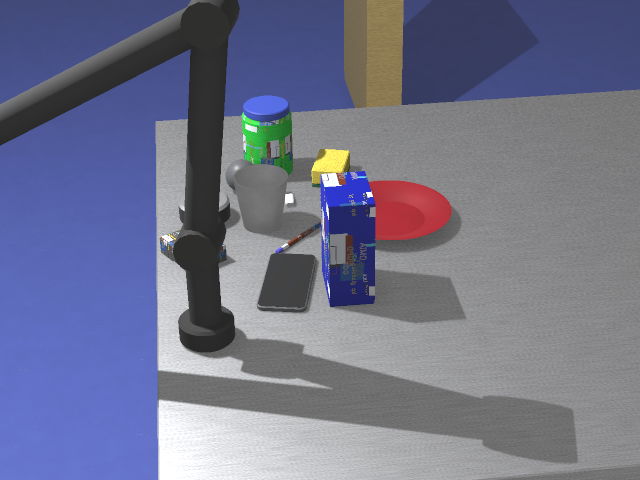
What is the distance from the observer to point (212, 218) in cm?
156.0

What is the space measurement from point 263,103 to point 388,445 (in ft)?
2.574

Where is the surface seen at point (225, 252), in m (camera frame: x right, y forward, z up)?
(-0.148, 1.851, -0.020)

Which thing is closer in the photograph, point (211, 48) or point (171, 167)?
point (211, 48)

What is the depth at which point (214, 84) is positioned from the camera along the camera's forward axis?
1.455 metres

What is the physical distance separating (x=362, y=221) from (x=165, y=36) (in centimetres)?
41.3

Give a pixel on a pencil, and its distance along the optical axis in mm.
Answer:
[298, 238], 1902 mm

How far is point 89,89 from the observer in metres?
1.467

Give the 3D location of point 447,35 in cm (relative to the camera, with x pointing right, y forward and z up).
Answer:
(50.1, 463.3, 80.4)

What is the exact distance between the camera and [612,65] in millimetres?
4345

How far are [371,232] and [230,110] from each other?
8.007 ft

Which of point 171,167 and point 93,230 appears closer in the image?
point 171,167

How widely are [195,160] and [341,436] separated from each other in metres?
0.397

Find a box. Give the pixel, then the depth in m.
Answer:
(348,238), 1.684 m

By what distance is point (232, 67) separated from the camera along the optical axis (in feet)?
14.388

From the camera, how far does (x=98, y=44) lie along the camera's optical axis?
15.118ft

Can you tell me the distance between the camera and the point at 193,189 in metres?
1.532

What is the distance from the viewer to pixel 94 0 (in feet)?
16.576

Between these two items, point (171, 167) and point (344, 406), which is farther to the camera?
point (171, 167)
